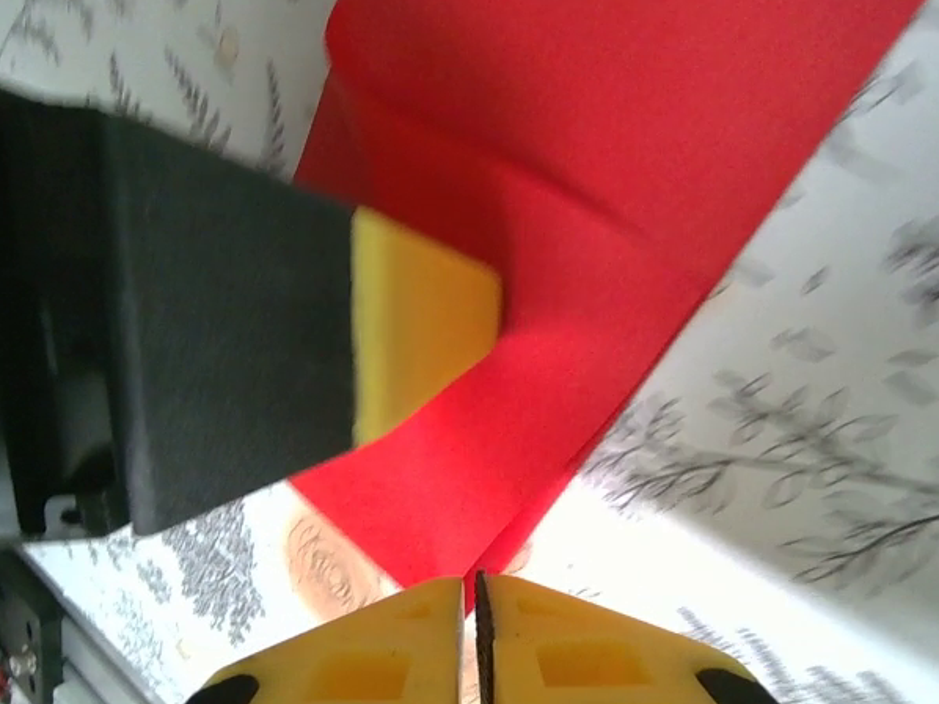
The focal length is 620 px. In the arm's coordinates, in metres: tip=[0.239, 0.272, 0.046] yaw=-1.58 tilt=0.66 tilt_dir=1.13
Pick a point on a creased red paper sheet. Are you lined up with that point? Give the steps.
Creased red paper sheet: pixel (599, 142)
Spot straight below the gripper: (574, 520)
Error right in the picture ≈ 0.005 m
Error up in the picture ≈ 0.071 m
Picture right, in the arm's axes = (cos(yaw), sin(yaw)) = (cos(-1.58), sin(-1.58)) = (-0.009, -1.000)
Picture up, in the arm's axes = (-sin(yaw), cos(yaw)) = (1.000, -0.009)
Move = error right × picture right + error up × picture up = 0.005 × (-0.009, -1.000) + 0.071 × (1.000, -0.009) = (0.071, -0.006) m
New position = tip + move = (0.239, 0.272) + (0.071, -0.006) = (0.310, 0.266) m
Length of the move = √(0.071² + (-0.006)²) = 0.071 m
Lined up (within 0.02 m)? 0.071 ≥ 0.02, so no
